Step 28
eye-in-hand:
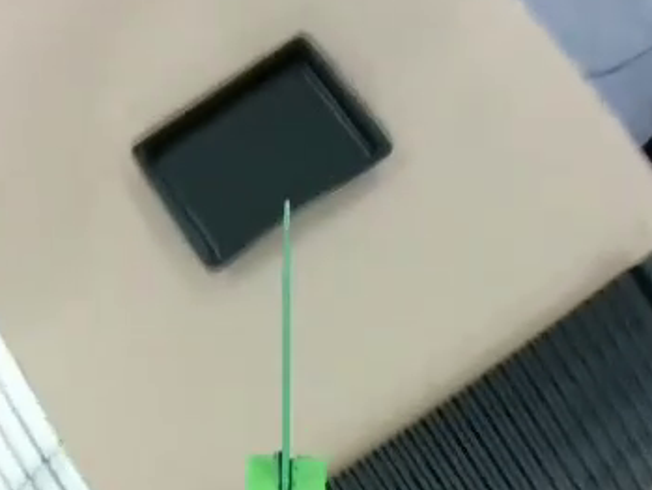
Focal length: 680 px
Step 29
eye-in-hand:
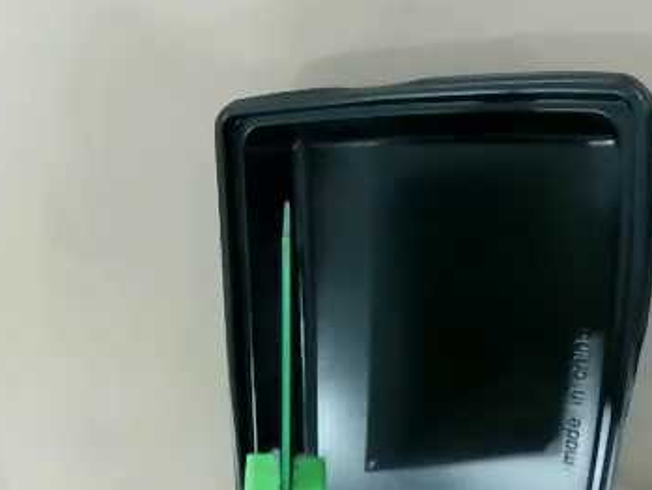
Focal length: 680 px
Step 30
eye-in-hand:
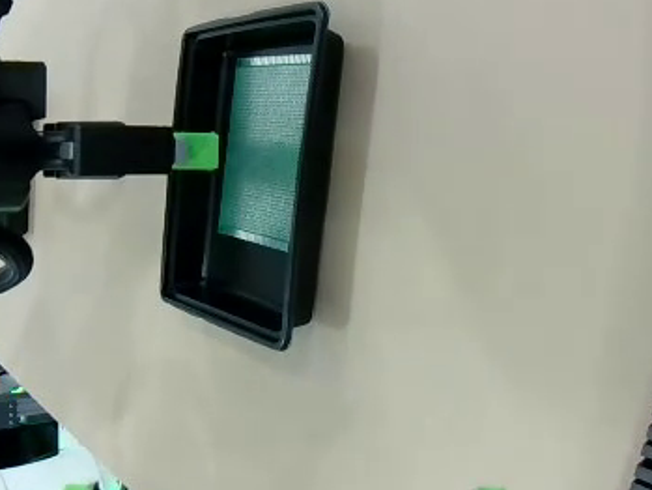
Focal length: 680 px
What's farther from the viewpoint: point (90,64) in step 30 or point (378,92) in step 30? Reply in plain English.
Given point (90,64) in step 30 and point (378,92) in step 30, the farther one from the lens is point (90,64) in step 30.
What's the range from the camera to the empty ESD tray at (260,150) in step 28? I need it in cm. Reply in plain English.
The estimated depth of the empty ESD tray at (260,150) in step 28 from the camera is 60.1 centimetres.
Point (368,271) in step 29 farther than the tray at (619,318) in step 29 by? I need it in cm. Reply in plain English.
Seen from the camera, point (368,271) in step 29 lies further off than the tray at (619,318) in step 29 by about 7.3 centimetres.
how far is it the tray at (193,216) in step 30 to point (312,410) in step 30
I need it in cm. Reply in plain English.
The actual distance between the tray at (193,216) in step 30 and point (312,410) in step 30 is close to 15.9 centimetres.
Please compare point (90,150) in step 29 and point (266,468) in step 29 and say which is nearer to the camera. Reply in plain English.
Of point (90,150) in step 29 and point (266,468) in step 29, the lower depth value goes to point (266,468) in step 29.
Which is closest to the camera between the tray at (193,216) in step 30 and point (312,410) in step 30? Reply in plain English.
Of point (312,410) in step 30 and the tray at (193,216) in step 30, the one nearer the lens is point (312,410) in step 30.
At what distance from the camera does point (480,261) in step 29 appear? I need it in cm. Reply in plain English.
From where the picture was taken, point (480,261) in step 29 is about 20.5 centimetres away.
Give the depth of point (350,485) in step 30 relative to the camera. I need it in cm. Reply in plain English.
Point (350,485) in step 30 lies at roughly 36.4 centimetres from the camera.
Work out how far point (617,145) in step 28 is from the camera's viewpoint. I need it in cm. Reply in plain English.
Relative to the camera, point (617,145) in step 28 sits at a depth of 59.7 centimetres.
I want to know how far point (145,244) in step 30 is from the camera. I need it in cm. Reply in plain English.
Looking through the camera, point (145,244) in step 30 is about 53.5 centimetres away.
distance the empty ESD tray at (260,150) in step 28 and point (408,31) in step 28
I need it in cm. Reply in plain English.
The distance from the empty ESD tray at (260,150) in step 28 to point (408,31) in step 28 is 18.5 centimetres.
